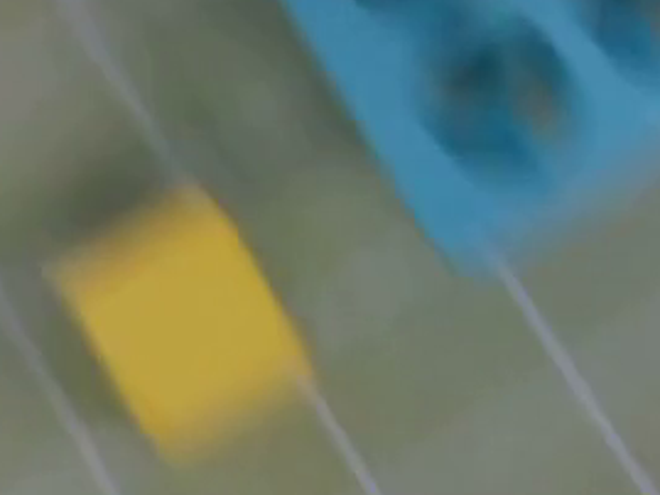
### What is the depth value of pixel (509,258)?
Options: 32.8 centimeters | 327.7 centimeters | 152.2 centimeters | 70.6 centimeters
32.8 centimeters

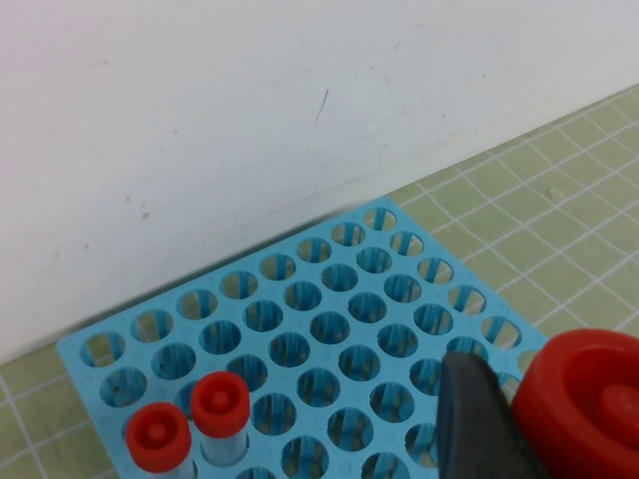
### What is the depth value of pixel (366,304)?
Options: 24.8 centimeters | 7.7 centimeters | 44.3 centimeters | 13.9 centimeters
44.3 centimeters

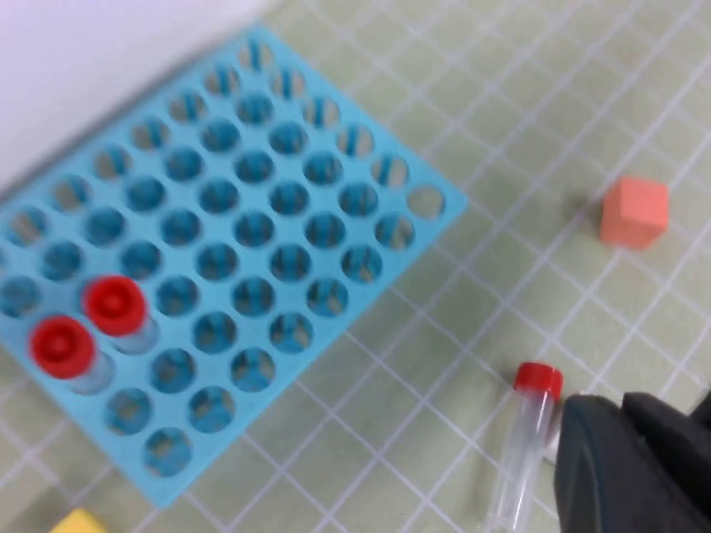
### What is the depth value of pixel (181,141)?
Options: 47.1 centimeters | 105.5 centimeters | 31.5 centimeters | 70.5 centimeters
47.1 centimeters

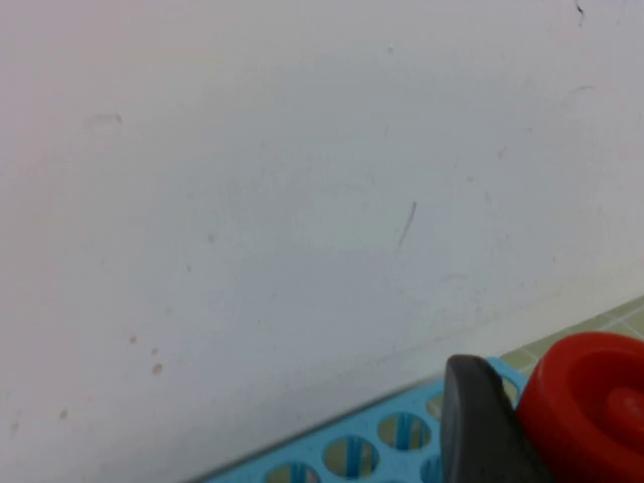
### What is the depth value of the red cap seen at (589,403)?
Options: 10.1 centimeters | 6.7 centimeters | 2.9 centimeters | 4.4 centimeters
10.1 centimeters

